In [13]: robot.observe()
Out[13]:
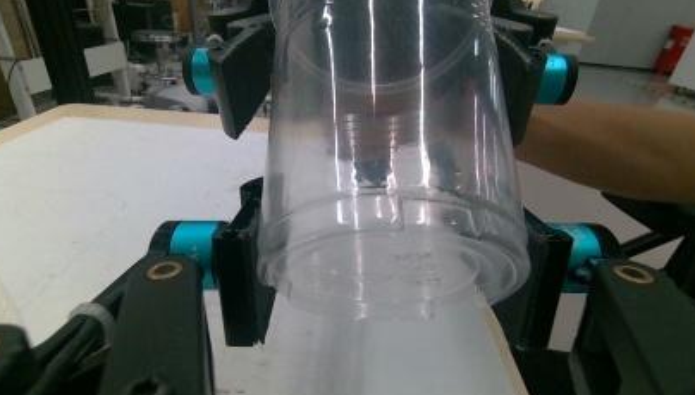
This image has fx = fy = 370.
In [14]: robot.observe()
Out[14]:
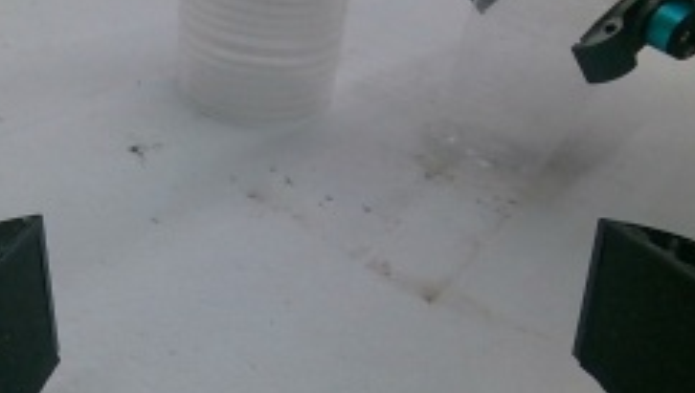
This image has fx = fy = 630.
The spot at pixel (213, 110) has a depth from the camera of 26cm.
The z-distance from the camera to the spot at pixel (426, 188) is 25cm.
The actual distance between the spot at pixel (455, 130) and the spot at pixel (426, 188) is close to 5cm.
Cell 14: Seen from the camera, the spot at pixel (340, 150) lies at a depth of 26cm.
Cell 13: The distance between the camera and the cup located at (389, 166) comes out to 8cm.
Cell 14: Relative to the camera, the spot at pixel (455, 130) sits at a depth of 29cm.
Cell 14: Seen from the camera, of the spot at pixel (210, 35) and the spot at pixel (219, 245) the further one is the spot at pixel (210, 35).
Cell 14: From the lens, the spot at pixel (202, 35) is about 25cm away.
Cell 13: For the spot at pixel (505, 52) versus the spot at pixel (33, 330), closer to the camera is the spot at pixel (505, 52).
